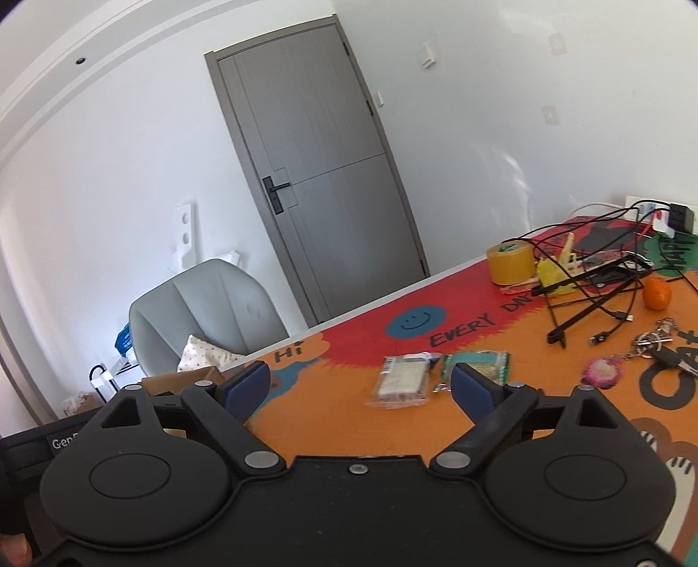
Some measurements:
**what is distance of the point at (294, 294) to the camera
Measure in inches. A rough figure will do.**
78 inches

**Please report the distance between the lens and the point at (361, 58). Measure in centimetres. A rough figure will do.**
158 centimetres

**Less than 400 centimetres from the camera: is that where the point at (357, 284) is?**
yes

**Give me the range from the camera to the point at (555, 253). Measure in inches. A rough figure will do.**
20 inches

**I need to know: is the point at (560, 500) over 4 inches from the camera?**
no

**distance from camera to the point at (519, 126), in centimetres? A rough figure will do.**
78 centimetres

